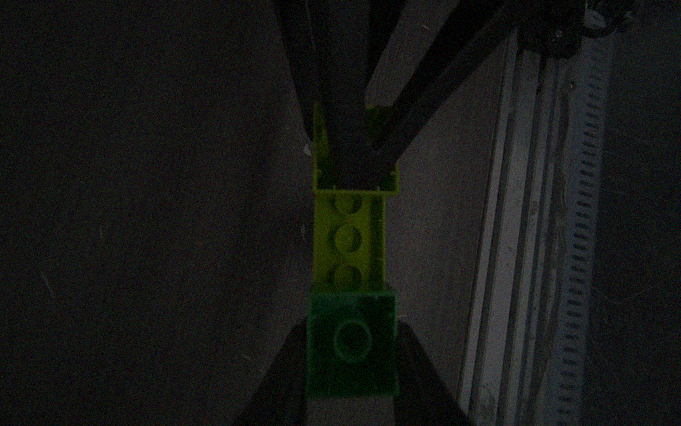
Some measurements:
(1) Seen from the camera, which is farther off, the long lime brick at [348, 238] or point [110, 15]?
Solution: point [110, 15]
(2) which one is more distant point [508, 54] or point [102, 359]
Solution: point [508, 54]
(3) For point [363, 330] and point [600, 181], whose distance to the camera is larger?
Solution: point [600, 181]
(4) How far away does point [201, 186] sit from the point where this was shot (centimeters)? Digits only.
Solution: 22
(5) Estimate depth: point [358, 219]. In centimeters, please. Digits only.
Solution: 10
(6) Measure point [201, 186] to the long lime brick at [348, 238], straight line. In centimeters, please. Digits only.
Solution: 18
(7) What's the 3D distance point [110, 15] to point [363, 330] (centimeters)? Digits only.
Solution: 34
